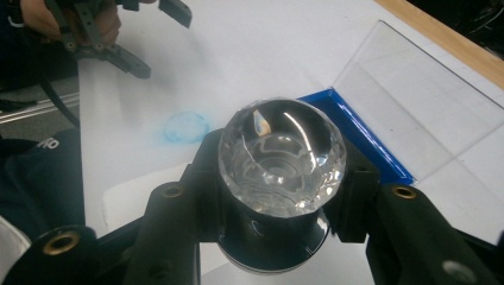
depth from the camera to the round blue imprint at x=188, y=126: ~27.9 cm
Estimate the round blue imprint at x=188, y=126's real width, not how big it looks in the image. ~4.9 cm
